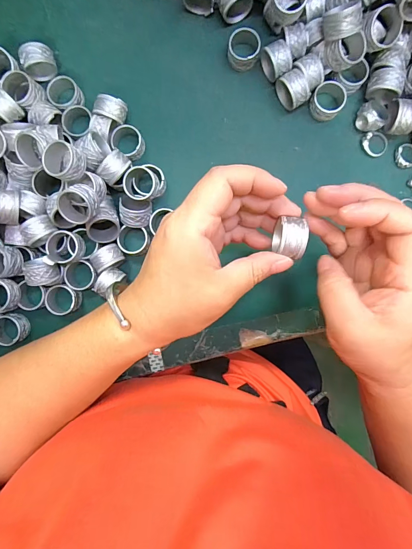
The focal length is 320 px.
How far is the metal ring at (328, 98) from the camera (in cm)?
27.7
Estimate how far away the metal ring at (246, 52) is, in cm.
27.8
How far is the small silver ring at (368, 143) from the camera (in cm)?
28.3
